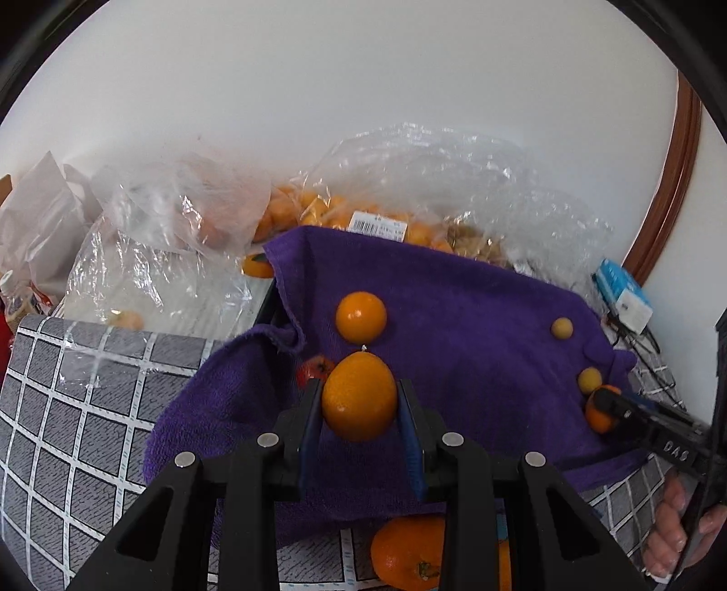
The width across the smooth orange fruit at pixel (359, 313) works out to 34 millimeters.
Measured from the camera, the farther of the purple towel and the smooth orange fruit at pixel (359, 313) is the purple towel.
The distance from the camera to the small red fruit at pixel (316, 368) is 148 millimeters.
